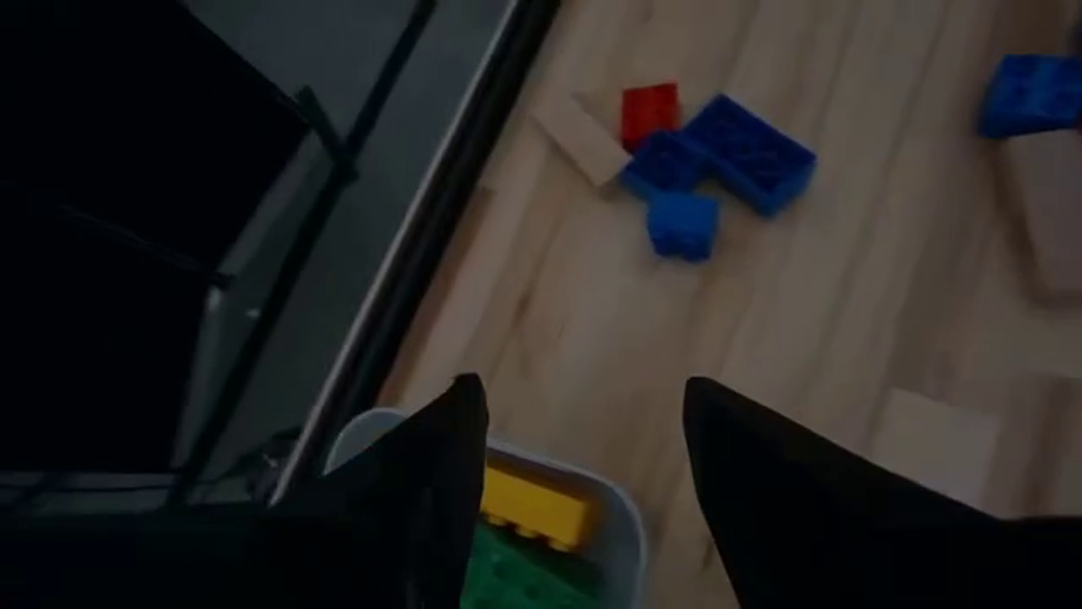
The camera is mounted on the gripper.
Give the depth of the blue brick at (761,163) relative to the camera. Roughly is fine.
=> I'd estimate 275 mm.
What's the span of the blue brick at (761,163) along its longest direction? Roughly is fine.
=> That's around 68 mm.
